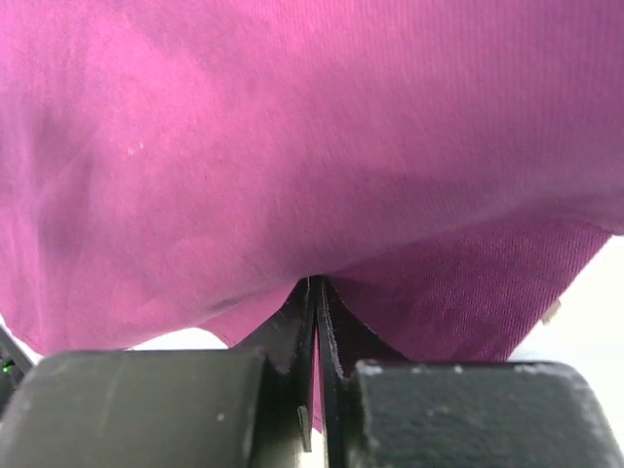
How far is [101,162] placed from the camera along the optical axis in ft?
0.436

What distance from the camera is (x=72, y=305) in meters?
0.164

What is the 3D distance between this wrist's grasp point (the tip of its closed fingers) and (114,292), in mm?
82

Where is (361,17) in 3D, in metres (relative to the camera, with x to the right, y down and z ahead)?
(0.009, -0.047, 0.081)

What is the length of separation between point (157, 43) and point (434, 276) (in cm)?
11.0

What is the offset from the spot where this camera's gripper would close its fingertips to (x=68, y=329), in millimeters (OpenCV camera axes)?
(-110, 21, 18)

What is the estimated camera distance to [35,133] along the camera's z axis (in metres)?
0.147

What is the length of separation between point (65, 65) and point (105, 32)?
24mm

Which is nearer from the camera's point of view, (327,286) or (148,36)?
(148,36)

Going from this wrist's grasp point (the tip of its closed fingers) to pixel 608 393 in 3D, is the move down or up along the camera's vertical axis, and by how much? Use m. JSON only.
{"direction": "down", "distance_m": 0.024}

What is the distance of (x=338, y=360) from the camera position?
0.073 m

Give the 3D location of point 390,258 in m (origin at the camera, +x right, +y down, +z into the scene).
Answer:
(0.024, 0.006, 0.131)

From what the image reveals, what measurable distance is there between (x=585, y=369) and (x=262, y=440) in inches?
4.08

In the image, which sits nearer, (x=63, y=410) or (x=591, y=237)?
(x=63, y=410)

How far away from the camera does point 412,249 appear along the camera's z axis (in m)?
0.126

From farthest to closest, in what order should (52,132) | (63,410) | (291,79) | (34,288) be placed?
(34,288), (52,132), (291,79), (63,410)

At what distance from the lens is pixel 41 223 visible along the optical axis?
162mm

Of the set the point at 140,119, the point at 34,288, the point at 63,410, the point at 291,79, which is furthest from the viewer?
the point at 34,288

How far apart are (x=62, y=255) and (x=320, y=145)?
0.425ft

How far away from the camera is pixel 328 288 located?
12.7 cm

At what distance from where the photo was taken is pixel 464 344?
12.7 cm

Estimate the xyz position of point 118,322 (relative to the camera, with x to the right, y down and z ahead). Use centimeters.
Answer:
(-8.4, 3.4, 15.9)

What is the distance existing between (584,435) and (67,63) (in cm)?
16.2

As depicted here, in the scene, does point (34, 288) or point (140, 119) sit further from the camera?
point (34, 288)

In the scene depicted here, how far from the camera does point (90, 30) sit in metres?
0.119

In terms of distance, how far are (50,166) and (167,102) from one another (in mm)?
72

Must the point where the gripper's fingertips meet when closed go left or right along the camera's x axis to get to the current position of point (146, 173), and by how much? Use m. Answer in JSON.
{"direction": "left", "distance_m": 0.054}
